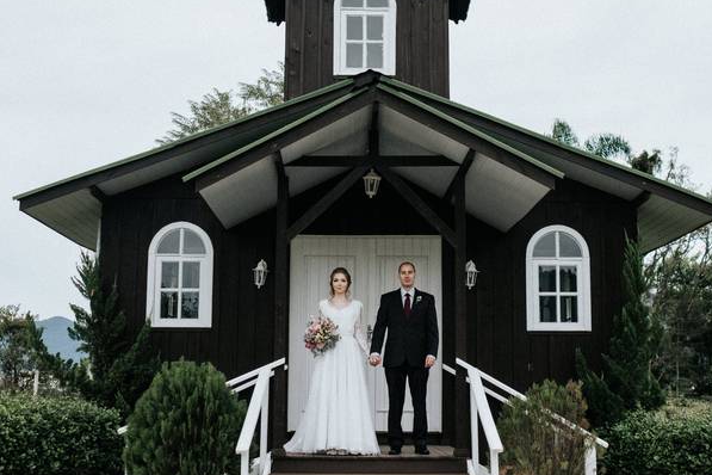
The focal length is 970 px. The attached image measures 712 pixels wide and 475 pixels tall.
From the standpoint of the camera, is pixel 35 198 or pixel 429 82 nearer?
pixel 35 198

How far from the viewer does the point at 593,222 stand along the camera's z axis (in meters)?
12.8

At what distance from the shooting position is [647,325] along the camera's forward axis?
12099 mm

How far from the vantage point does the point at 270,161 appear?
1066 cm

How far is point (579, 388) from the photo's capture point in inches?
373

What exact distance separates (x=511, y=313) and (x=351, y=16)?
522cm

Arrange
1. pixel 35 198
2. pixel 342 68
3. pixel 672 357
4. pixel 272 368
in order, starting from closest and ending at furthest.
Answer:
pixel 272 368 < pixel 35 198 < pixel 342 68 < pixel 672 357

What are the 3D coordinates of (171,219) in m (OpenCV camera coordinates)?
(-2.45, -0.25, 12.84)

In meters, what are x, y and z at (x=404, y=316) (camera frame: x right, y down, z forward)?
(0.52, 0.83, 10.23)

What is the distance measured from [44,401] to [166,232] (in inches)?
103

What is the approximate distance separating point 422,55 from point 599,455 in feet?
21.2

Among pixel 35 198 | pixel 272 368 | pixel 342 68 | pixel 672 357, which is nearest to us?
pixel 272 368

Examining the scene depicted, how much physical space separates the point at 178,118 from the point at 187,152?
26.2m

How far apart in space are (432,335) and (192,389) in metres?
2.58

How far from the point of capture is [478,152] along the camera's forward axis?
391 inches

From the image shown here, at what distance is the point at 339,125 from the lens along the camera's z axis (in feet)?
35.0

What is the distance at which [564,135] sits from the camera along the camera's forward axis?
3300cm

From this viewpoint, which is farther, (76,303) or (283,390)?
(76,303)

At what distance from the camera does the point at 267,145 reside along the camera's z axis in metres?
9.88

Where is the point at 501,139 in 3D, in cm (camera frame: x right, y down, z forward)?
(186, -126, 1228)

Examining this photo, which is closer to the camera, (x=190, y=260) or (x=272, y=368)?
(x=272, y=368)

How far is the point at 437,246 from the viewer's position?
42.4 feet

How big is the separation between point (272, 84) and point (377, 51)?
909 inches
